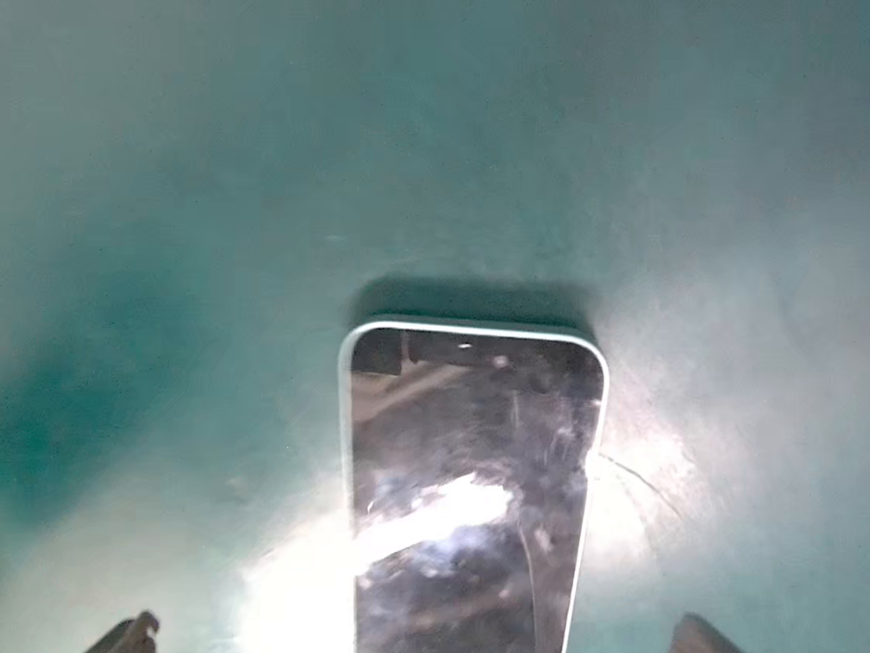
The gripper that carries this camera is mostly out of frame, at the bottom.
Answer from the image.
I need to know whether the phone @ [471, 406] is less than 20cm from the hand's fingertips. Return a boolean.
true
